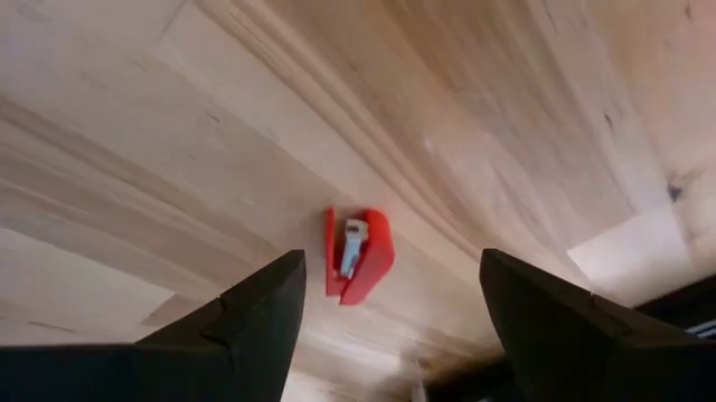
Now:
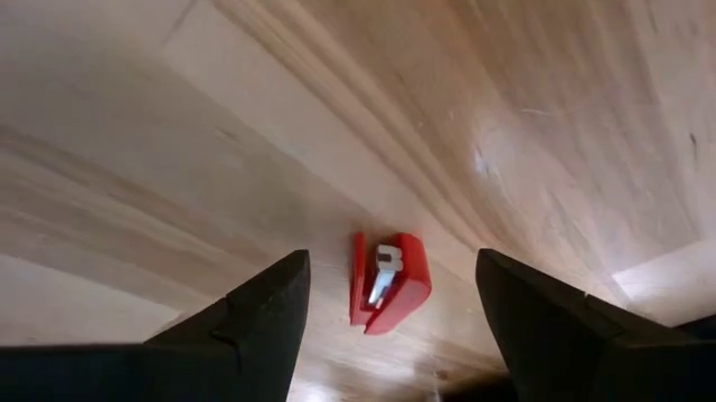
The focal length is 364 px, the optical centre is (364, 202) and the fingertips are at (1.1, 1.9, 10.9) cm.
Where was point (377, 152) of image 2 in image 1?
[340, 133]
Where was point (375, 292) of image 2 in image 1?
[346, 262]
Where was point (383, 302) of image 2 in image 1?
[353, 271]
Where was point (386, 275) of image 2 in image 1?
[354, 245]
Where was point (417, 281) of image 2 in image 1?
[382, 251]
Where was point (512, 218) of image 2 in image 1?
[465, 194]
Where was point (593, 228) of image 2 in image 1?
[539, 204]
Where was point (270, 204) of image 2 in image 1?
[252, 182]
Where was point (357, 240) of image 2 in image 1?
[328, 215]
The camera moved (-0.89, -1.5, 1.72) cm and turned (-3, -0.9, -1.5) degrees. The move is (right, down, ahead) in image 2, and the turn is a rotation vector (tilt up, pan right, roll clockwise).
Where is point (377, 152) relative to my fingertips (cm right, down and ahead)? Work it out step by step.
Same point in image 1: (340, 133)
Lens distortion: small
Without the rotation = (340, 133) rotated by (3, 0.9, 1.5) degrees = (348, 113)
Shift in y = 113 - 152 = -39 px
Pixels from centre = 113 - 202 = -89 px
Depth = (focal length * move down - pixels from centre * move ahead) / shift = (364 * (-1.5) - (-89) * 1.72) / (-39) = (-546 - (-153.08)) / (-39) = -392.92 / (-39) = 10.1 cm
Right of the camera = (x - centre x) * depth / focal length = (377 - 364) * 10.1 / 364 = 0.4 cm
Down from the camera = (y - centre y) * depth / focal length = (152 - 202) * 10.1 / 364 = -1.4 cm
From the fingertips = (right, down, depth) - fingertips = (0.4, -1.4, 10.1) - (1.1, 1.9, 10.9) = (-0.7, -3.3, -0.8) cm
Would closing now pinch that exact spot? no
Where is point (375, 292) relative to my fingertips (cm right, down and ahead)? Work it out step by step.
Same point in image 1: (346, 262)
Lens distortion: small
Without the rotation = (346, 262) rotated by (3, 0.9, 1.5) degrees = (351, 242)
Shift in y = 242 - 292 = -50 px
Pixels from centre = 242 - 202 = 40 px
Depth = (focal length * move down - pixels from centre * move ahead) / shift = (364 * (-1.5) - 40 * 1.72) / (-50) = (-546 - 68.8) / (-50) = -614.8 / (-50) = 12.3 cm
Right of the camera = (x - centre x) * depth / focal length = (375 - 364) * 12.3 / 364 = 0.4 cm
Down from the camera = (y - centre y) * depth / focal length = (292 - 202) * 12.3 / 364 = 3.0 cm
From the fingertips = (right, down, depth) - fingertips = (0.4, 3.0, 12.3) - (1.1, 1.9, 10.9) = (-0.7, 1.1, 1.4) cm
Would closing now pinch that exact spot? maybe
